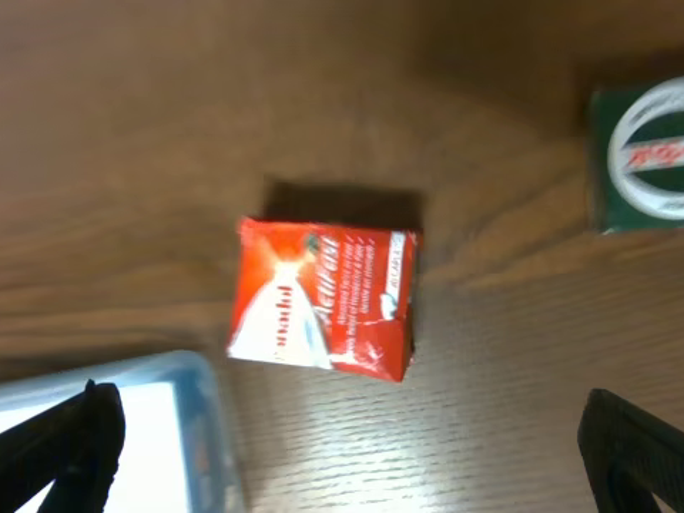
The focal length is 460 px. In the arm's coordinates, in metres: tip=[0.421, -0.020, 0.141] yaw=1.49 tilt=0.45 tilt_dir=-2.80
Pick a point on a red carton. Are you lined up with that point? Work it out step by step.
Red carton: at (324, 282)
Where the gripper would land: (401, 326)
Error right in the image ≈ -0.037 m
Error up in the image ≈ 0.018 m
Image right, in the arm's axes = (cos(yaw), sin(yaw)) = (cos(1.49), sin(1.49)) = (0.081, 0.997)
Image up, in the arm's axes = (-sin(yaw), cos(yaw)) = (-0.997, 0.081)
Move = error right · image right + error up · image up = -0.037 · (0.081, 0.997) + 0.018 · (-0.997, 0.081) = (-0.021, -0.035) m
New position = tip + move = (0.421, -0.020) + (-0.021, -0.035) = (0.400, -0.055) m
Distance to move = √((-0.021)² + (-0.035)²) = 0.041 m
Lined up (within 0.02 m)? 0.041 ≥ 0.02, so no
